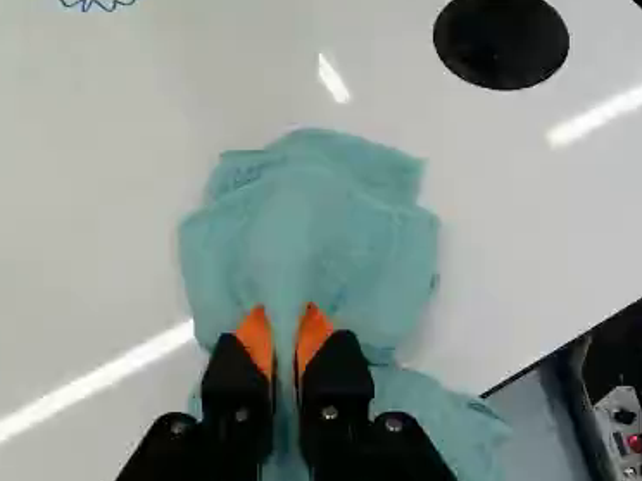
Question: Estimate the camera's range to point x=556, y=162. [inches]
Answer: 11 in.

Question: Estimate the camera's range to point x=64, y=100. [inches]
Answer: 12 in.

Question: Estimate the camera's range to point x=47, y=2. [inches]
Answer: 13 in.

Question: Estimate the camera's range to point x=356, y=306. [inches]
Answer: 8 in.

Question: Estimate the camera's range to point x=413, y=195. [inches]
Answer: 10 in.

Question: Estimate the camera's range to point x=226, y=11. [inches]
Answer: 13 in.

